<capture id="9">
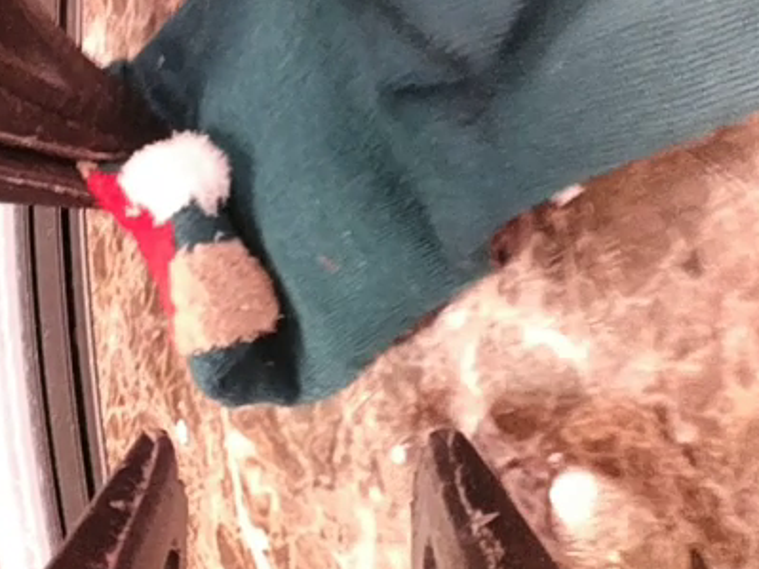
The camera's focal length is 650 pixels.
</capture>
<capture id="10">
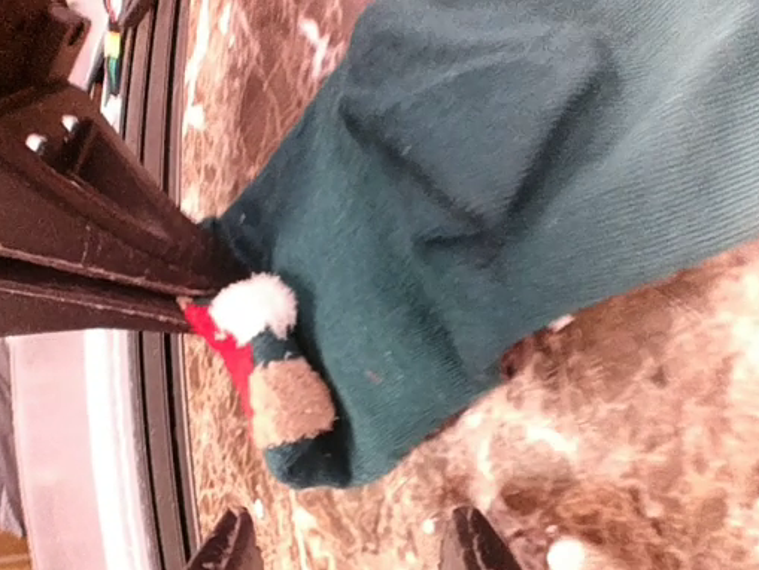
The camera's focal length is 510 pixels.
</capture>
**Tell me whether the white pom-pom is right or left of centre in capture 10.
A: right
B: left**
B

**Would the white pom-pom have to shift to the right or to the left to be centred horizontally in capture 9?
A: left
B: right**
B

